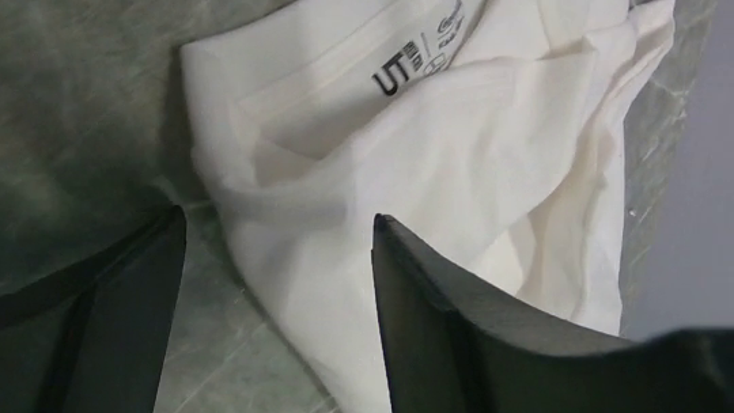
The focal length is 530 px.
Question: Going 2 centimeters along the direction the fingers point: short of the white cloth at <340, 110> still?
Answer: yes

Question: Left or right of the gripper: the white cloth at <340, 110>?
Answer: right

